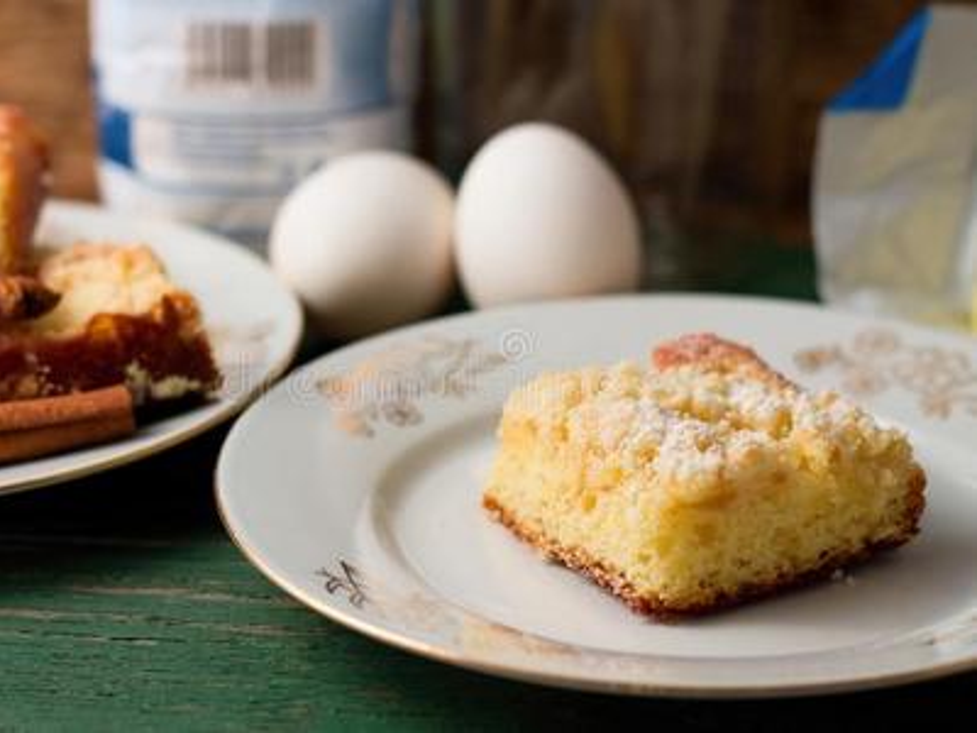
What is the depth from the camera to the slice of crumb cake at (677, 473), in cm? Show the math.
Edge pixels: (510, 532), (889, 426)
True span across the view ≈ 6.8 cm
Span in pixels = √((889 - 510)² + (532 - 426)²) = 394 px
Focal length ≈ 2360 px
Distance = focal length × true span / span in pixels = 2360 × 6.8 / 394 = 40.7 cm
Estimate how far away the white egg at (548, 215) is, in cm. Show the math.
Edge pixels: (454, 226), (639, 226)
True span across the view ≈ 4.2 cm
Span in pixels = 639 - 454 = 185 px
Distance = focal length × true span / span in pixels = 2360 × 4.2 / 185 = 53.6 cm
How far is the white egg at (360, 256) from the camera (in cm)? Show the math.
Edge pixels: (364, 151), (363, 336)
True span across the view ≈ 4.2 cm
Span in pixels = √((364 - 363)² + (336 - 151)²) = 185 px
Distance = focal length × true span / span in pixels = 2360 × 4.2 / 185 = 53.6 cm
